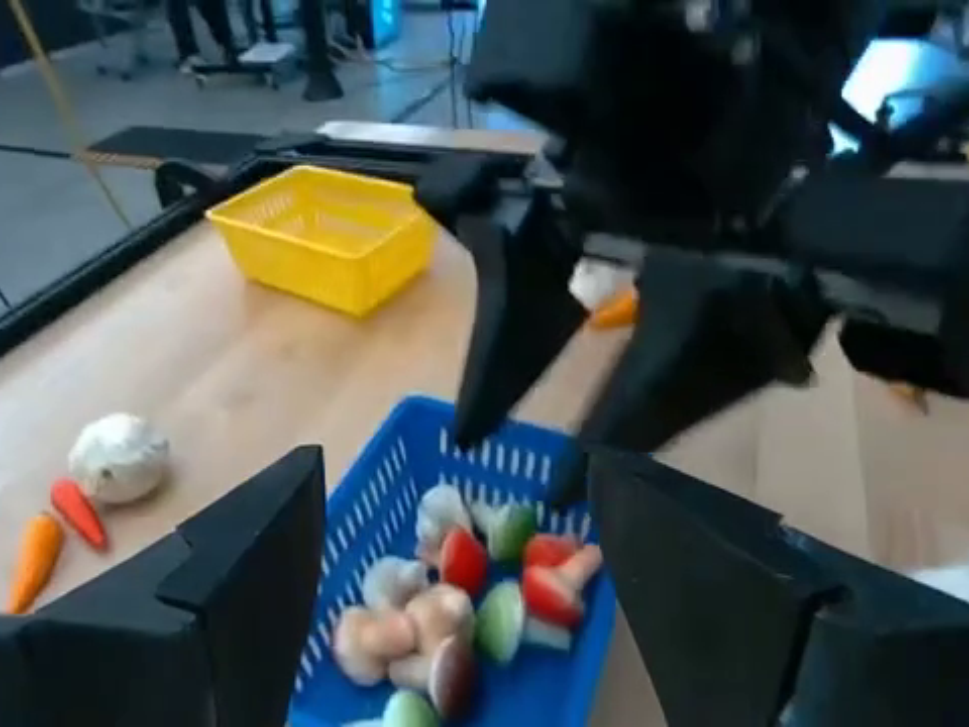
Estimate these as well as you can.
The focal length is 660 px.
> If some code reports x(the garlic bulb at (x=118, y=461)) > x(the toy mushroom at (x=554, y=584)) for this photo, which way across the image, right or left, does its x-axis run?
left
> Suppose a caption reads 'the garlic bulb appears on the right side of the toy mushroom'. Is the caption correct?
no
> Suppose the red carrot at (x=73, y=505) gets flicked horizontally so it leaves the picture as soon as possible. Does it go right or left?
left
